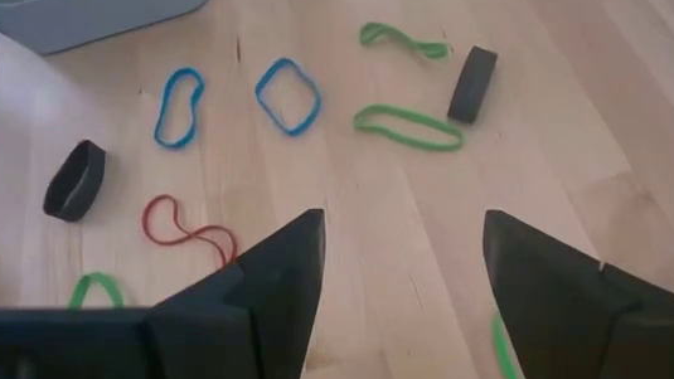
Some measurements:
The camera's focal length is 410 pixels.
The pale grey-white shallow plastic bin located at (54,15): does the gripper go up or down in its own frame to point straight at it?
Go up.

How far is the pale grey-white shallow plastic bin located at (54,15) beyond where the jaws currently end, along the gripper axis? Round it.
Roughly 26 cm.

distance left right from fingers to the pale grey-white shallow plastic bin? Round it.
Approximately 26 cm to the left.

